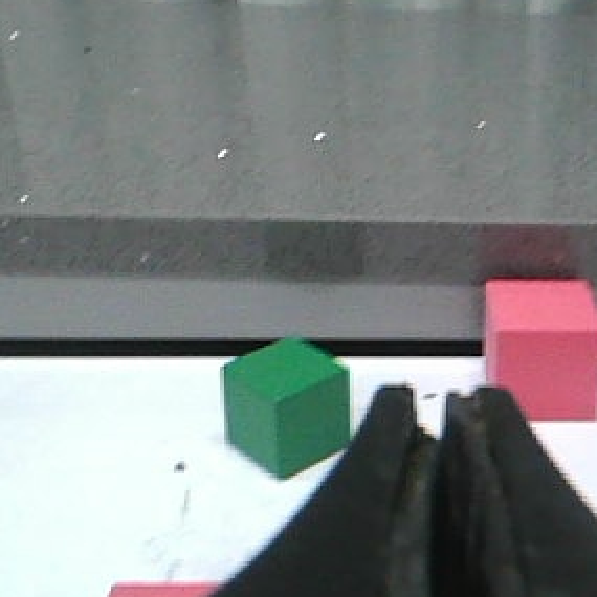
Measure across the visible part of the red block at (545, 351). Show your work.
Physical size ~ 7.9 cm
Opposite edges: (545, 281), (545, 419)
Size in the image = 419 - 281 = 138 px
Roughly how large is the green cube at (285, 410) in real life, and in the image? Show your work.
Physical size ~ 7.1 cm
Opposite edges: (285, 340), (285, 476)
Size in the image = 476 - 340 = 136 px
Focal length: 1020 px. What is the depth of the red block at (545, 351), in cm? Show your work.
Distance = focal length * physical size / size in the image = 1020 * 7.9 / 138 = 58.4 cm
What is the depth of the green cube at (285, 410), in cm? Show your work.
Distance = focal length * physical size / size in the image = 1020 * 7.1 / 136 = 53.2 cm
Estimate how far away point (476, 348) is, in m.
0.646
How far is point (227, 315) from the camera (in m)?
0.630
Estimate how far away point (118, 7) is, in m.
1.140
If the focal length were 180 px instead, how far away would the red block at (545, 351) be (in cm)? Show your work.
Distance = focal length * physical size / size in the image = 180 * 7.9 / 138 = 10.3 cm
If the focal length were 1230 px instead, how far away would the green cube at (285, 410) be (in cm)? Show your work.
Distance = focal length * physical size / size in the image = 1230 * 7.1 / 136 = 64.2 cm
